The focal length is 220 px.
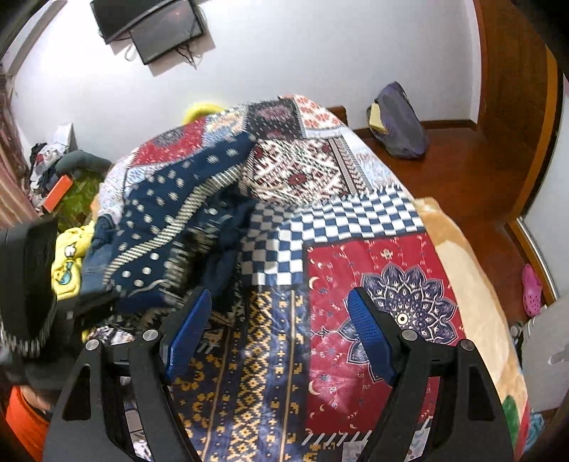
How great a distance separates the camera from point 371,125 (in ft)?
3.478

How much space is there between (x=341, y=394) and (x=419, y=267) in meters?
0.148

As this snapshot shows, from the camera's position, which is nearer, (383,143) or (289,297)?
(289,297)

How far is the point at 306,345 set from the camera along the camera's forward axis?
0.184 m

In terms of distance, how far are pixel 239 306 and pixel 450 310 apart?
21.8 centimetres

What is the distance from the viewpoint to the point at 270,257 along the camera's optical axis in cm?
25.2

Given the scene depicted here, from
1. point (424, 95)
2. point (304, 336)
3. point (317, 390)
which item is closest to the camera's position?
point (317, 390)

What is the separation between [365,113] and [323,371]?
1.447m

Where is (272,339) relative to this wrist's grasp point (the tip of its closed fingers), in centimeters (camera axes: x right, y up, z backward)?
(-0.6, -6.6, -7.0)

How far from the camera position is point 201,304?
0.318 ft

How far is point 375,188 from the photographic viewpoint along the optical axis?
314 millimetres

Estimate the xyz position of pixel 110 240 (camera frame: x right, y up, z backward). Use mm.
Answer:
(-423, -12, -439)

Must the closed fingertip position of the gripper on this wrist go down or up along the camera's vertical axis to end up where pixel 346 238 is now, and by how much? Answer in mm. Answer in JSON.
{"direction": "up", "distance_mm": 34}

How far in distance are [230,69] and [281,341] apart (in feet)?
4.193

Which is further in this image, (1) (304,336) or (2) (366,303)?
(1) (304,336)

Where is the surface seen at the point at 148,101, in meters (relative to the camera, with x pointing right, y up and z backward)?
(-0.780, 0.815, -0.974)

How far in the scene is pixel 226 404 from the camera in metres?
0.157

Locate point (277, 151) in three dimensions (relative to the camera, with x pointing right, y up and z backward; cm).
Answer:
(0.0, 18.0, -44.5)

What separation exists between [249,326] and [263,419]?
99 mm

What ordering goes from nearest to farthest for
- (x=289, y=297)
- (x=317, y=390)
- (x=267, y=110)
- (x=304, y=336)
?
(x=317, y=390) → (x=304, y=336) → (x=289, y=297) → (x=267, y=110)

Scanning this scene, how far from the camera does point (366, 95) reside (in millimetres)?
1071

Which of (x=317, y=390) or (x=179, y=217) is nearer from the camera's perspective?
(x=317, y=390)

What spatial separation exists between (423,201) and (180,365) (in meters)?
0.339

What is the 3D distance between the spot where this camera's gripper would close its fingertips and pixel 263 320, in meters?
0.100

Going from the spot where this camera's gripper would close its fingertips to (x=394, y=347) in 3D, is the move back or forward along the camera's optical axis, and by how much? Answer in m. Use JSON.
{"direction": "back", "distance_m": 0.064}

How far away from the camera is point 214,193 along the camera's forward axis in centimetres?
24.1

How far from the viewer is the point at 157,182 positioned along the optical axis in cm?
25.2
